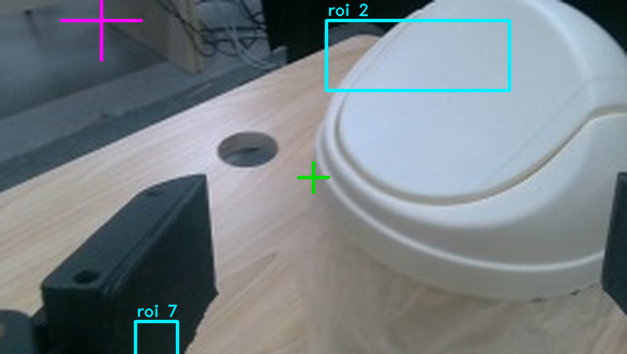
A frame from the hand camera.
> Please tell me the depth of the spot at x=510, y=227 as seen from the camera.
Approx. 16.4 centimeters
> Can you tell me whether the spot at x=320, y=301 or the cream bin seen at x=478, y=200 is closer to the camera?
The cream bin seen at x=478, y=200
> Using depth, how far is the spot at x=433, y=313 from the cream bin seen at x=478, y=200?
Approx. 4.7 centimeters
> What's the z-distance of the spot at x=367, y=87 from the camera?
Approx. 21.4 centimeters
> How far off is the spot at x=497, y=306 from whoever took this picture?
Approx. 18.2 centimeters
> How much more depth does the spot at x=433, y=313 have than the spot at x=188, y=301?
Approx. 10.2 centimeters
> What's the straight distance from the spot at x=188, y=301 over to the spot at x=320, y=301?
Approx. 15.2 centimeters
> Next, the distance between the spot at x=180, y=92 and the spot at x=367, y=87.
Approx. 157.6 centimeters
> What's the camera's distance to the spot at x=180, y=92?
Approx. 171.2 centimeters
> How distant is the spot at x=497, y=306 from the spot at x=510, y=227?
Approx. 3.4 centimeters
